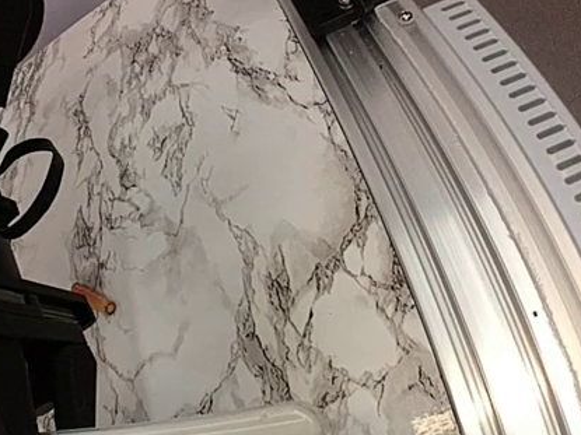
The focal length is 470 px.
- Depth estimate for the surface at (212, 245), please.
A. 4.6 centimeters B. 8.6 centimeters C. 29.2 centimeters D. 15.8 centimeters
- C
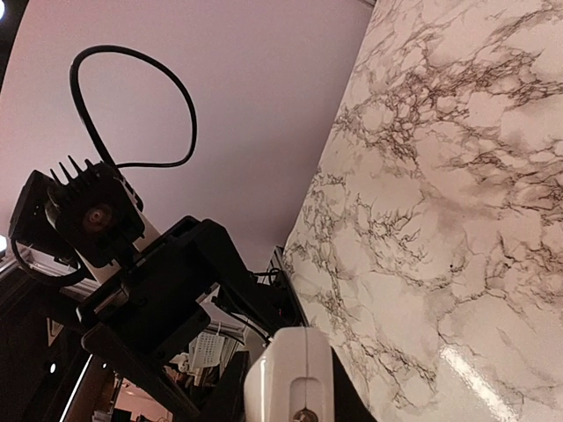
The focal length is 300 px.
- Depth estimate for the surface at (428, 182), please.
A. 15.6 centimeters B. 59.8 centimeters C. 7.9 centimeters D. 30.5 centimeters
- D
